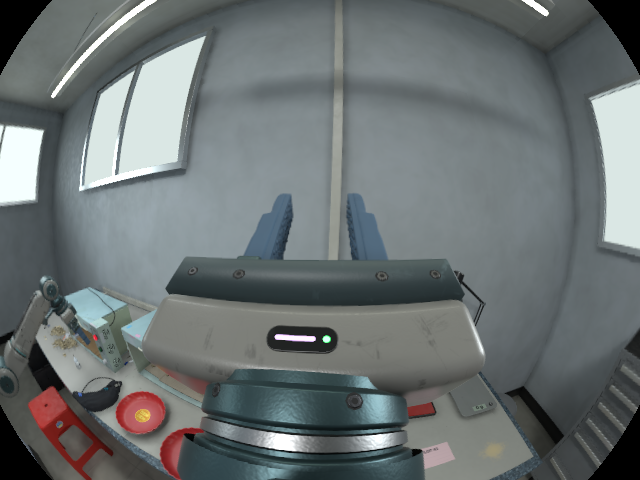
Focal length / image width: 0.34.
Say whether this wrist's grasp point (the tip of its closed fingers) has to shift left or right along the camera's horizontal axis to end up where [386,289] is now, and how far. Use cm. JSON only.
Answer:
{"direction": "right", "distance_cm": 2.2}

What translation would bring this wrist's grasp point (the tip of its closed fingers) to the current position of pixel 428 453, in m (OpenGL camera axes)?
(0.317, -0.650, -0.191)

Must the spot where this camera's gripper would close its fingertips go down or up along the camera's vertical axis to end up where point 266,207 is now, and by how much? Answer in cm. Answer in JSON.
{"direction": "up", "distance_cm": 11.5}

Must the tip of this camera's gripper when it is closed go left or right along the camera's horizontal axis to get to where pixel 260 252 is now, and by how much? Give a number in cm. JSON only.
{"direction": "left", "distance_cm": 2.8}

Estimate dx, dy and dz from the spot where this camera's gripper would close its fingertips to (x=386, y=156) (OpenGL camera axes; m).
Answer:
(0.279, 0.324, -0.673)

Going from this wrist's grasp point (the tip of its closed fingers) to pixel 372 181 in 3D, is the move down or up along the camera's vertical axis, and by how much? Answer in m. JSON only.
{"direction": "up", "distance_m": 0.215}

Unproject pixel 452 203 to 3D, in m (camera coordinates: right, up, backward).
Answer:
(0.588, 0.162, -0.830)

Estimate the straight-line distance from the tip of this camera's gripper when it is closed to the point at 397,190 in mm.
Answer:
782

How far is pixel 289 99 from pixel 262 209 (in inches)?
20.59

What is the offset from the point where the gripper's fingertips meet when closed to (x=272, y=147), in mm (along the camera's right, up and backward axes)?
(-208, 378, -713)

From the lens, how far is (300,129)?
852 mm

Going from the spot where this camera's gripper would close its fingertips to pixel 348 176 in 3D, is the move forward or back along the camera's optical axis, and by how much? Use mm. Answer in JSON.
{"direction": "forward", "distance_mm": 701}

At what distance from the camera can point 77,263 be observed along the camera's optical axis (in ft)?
3.903

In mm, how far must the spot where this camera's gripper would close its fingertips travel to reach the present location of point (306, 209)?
746

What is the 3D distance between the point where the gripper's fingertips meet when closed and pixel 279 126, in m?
0.862

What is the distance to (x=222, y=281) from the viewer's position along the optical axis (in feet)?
0.232

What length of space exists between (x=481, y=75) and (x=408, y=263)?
4.544 ft

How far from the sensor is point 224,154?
89.9cm

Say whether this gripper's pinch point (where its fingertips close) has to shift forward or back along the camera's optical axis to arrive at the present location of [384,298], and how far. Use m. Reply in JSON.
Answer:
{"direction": "back", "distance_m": 0.098}

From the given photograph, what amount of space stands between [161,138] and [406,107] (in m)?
1.302
